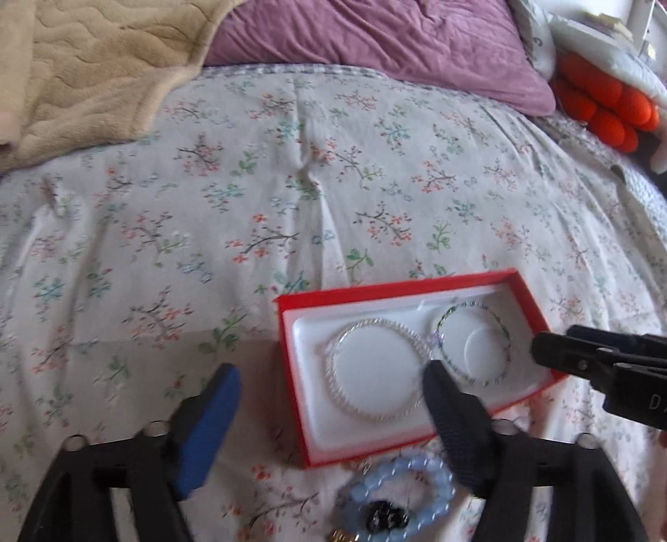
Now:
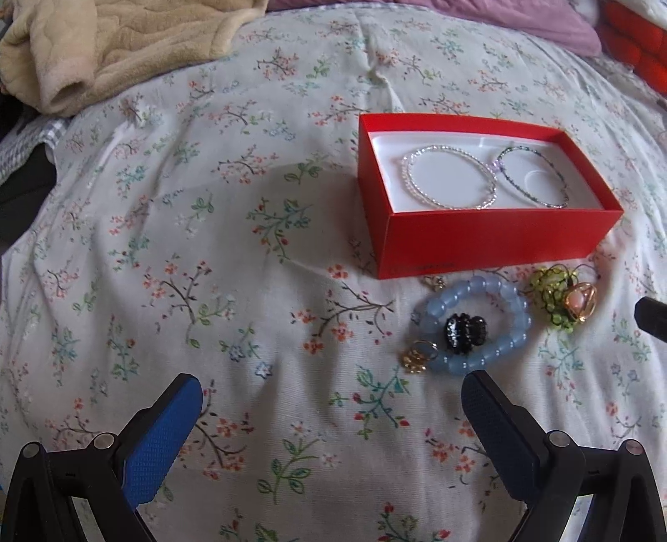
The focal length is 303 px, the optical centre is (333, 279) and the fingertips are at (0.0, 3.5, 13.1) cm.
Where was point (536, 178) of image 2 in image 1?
[478, 340]
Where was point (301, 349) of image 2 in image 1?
[235, 539]
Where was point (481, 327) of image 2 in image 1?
[403, 515]
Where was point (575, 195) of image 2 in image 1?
[518, 349]
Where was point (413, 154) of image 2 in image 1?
[340, 339]
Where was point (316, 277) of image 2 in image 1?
[240, 478]
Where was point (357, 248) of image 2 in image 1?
[279, 438]
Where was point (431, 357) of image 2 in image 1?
[355, 537]
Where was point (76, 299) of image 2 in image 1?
[16, 440]
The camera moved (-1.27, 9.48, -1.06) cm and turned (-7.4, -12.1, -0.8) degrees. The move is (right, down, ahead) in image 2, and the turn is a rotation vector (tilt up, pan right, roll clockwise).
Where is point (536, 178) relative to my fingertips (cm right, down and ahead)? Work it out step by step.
Match in image 1: (478, 340)
Lens distortion: too large to triangulate
Depth by eye ≈ 17.5 cm
Right of the camera ≈ 14.7 cm
Down from the camera ≈ -7.4 cm
Offset = (right, down, depth) - fingertips = (14.7, -7.4, 17.5) - (0.0, 3.5, 13.1) = (14.7, -10.9, 4.4) cm
Between the fingers? no
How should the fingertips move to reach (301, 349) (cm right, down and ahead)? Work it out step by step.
Match in image 1: (235, 539)
Lens distortion: too large to triangulate
Depth by eye ≈ 15.9 cm
Right of the camera = (x - centre x) · depth / focal length = (301 - 333) · 15.9 / 303 = -1.7 cm
Down from the camera = (y - centre y) · depth / focal length = (349 - 279) · 15.9 / 303 = 3.7 cm
Offset = (right, down, depth) - fingertips = (-1.7, 3.7, 15.9) - (0.0, 3.5, 13.1) = (-1.7, 0.2, 2.8) cm
Between the fingers? no
